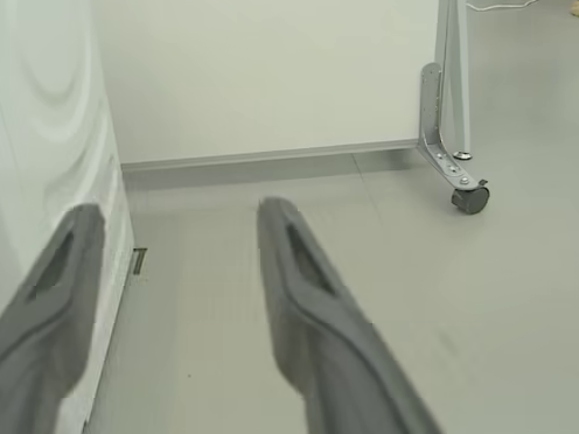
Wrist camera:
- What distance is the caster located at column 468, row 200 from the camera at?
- approx. 107.0cm
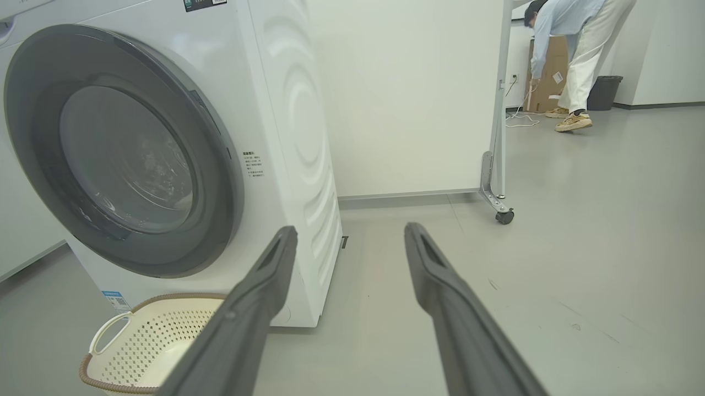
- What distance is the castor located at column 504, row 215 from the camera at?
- approx. 96.6cm
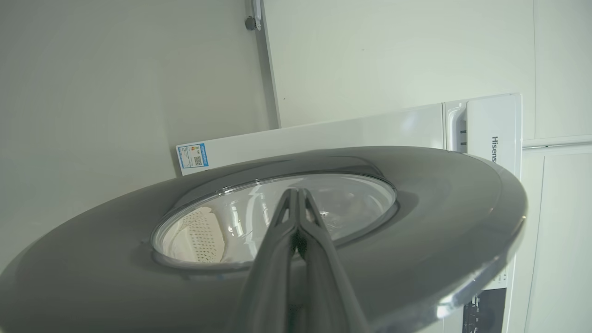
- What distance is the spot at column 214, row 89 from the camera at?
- approx. 84.9cm
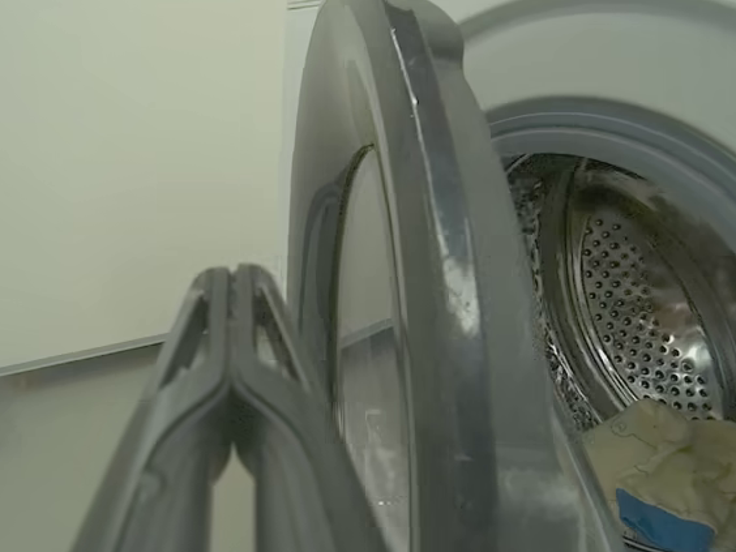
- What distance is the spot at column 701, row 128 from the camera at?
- approx. 31.8cm
